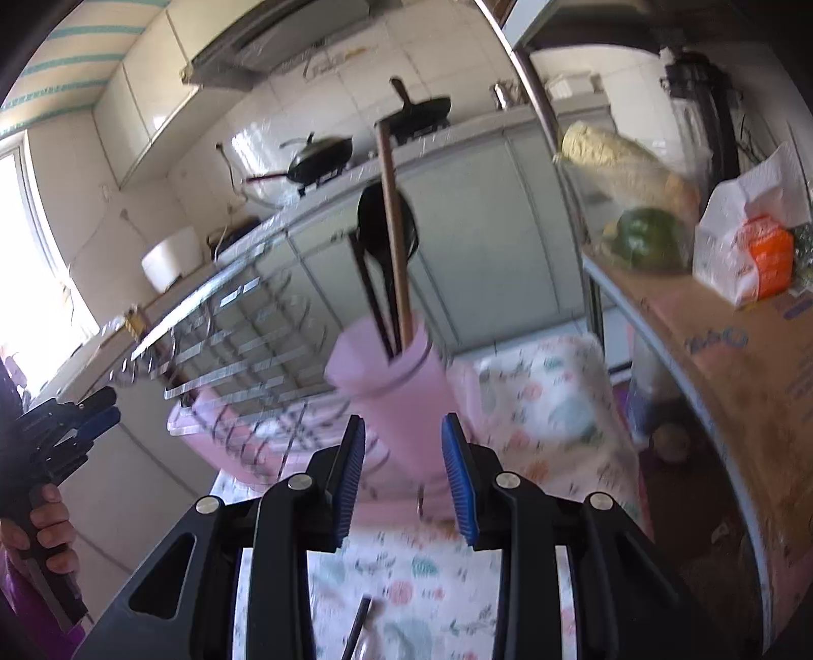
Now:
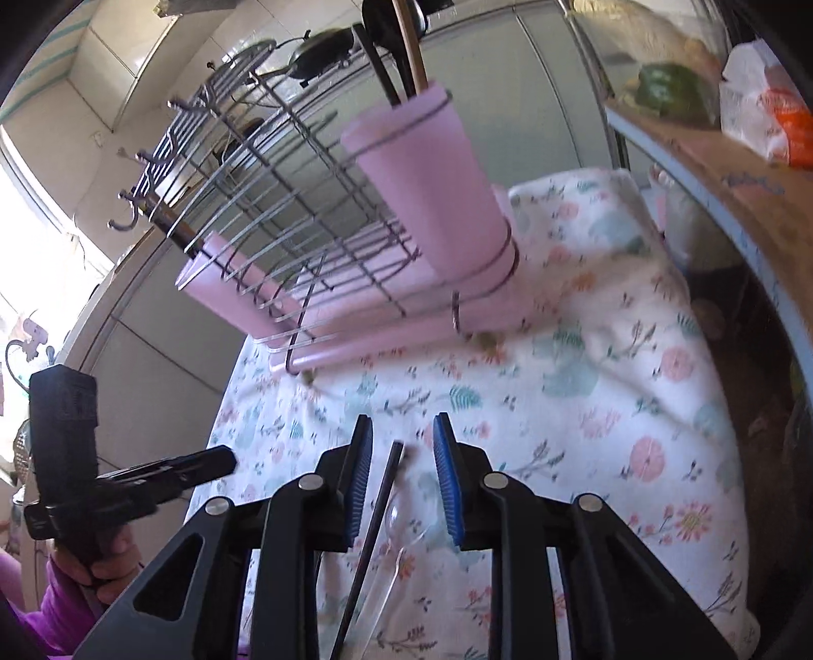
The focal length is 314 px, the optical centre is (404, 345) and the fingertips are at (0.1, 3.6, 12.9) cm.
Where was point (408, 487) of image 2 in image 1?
[375, 632]
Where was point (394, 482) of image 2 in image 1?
[363, 626]
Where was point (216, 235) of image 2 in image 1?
[208, 388]
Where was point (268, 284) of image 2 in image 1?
[252, 443]
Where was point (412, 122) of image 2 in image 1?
[398, 380]
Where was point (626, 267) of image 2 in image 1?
[577, 457]
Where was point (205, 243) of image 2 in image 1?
[198, 395]
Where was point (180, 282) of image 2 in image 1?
[172, 429]
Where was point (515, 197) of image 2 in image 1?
[484, 372]
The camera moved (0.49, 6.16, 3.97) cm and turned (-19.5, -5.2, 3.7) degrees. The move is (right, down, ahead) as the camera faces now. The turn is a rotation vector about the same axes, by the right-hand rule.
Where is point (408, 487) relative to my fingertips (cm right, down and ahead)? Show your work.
Same point in image 1: (375, 632)
Lens distortion: too large to triangulate
Depth ≈ 19.1 cm
Right of the camera ≈ 0.3 cm
Down from the camera ≈ 9.4 cm
Offset = (right, down, depth) − fingertips = (0.3, 9.4, 19.1) − (0.1, 3.6, 12.9) = (0.2, 5.8, 6.2) cm
Between the fingers? no
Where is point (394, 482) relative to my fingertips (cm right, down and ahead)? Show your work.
Same point in image 1: (363, 626)
Lens distortion: too large to triangulate
Depth ≈ 19.8 cm
Right of the camera ≈ -0.7 cm
Down from the camera ≈ 9.3 cm
Offset = (right, down, depth) − fingertips = (-0.7, 9.3, 19.8) − (0.1, 3.6, 12.9) = (-0.8, 5.7, 6.9) cm
Between the fingers? no
